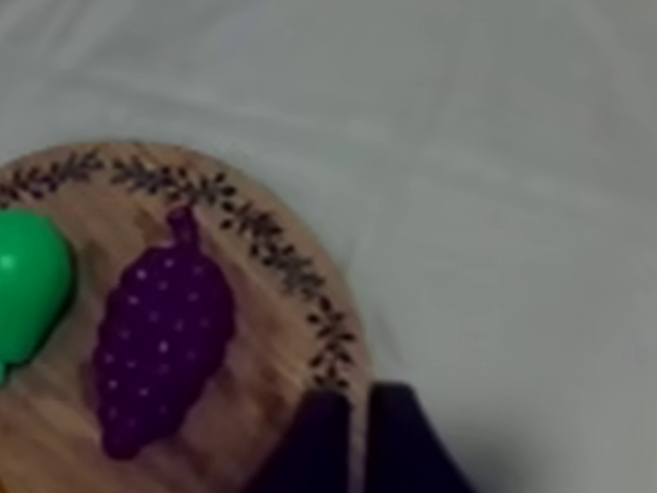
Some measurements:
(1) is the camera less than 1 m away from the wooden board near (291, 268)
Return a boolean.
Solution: True
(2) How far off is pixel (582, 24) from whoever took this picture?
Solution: 0.539 m
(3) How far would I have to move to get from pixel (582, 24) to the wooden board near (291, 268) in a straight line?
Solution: 0.244 m
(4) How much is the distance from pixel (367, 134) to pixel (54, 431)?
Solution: 0.242 m
